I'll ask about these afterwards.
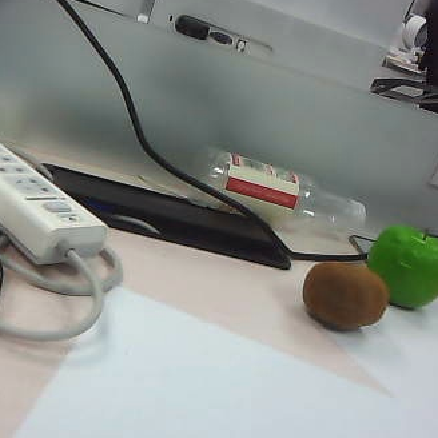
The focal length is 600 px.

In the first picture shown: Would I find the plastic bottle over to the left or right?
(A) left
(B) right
B
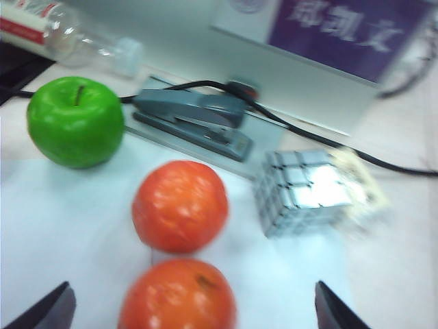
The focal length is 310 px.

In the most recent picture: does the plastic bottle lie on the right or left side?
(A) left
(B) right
A
